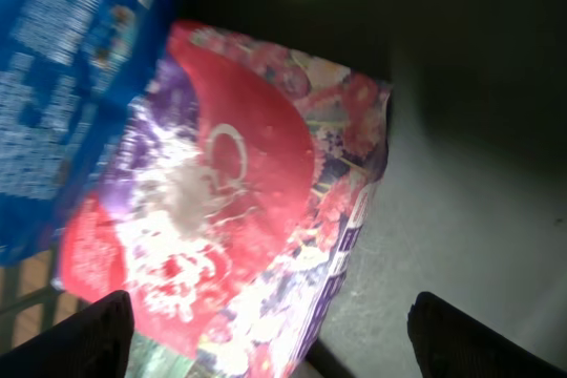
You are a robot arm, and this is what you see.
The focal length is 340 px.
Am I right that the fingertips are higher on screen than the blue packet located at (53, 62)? no
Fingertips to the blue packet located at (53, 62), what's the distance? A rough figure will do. 10 cm
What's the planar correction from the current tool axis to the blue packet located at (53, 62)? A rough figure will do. left by 7 cm; up by 6 cm
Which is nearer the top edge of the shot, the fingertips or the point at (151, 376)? the fingertips
